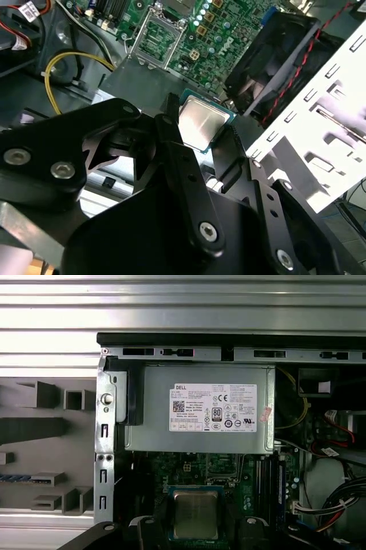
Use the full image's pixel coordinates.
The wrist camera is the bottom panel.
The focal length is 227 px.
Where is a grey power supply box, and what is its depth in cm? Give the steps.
Pixel: (200, 419)
Edges: (143, 406), (272, 409)
Size in pixels = √((272 - 143)² + (409 - 406)²) = 129 px
Physical size ≈ 11.5 cm
Distance from the camera = focal length × physical size / size in pixels = 227 × 11.5 / 129 = 20.2 cm
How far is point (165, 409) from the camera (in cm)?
20.3
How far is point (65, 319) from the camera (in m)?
0.367
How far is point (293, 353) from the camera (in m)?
0.191
